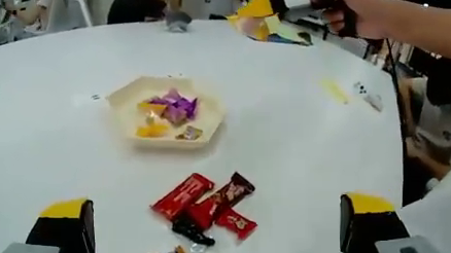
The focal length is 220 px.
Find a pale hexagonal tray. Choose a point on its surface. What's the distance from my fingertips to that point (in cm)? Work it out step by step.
Where the fingertips would meet: at (208, 182), depth ≈ 12.4 cm
Pale hexagonal tray: at (123, 100), depth ≈ 38.5 cm
Ahead = object depth − fingertip depth = 38.5 − 12.4 = 26.1 cm
Right of the fingertips ≈ -16.6 cm
Down from the fingertips ≈ -4.6 cm
Total distance = √(ahead² + right² + down²) = √(26.1² + (-16.6)² + (-4.6)²) = 31.3 cm
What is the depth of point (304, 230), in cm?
22.9
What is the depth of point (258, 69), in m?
0.70
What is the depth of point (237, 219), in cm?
22.6
